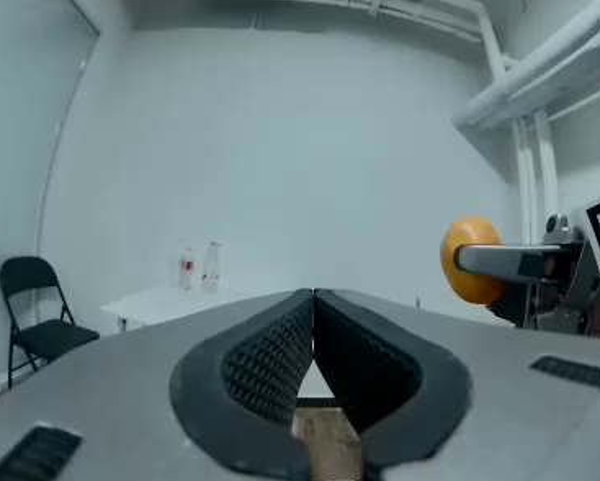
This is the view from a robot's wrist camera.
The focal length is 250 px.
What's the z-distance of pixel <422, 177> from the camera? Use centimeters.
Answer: 158.5 centimeters.
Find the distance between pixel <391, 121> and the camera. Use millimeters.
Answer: 1558 millimeters.
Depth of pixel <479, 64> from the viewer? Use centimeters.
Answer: 157.4 centimeters.
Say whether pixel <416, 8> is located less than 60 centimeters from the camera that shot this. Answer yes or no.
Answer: No.
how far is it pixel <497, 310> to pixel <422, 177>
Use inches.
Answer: 62.2 inches.
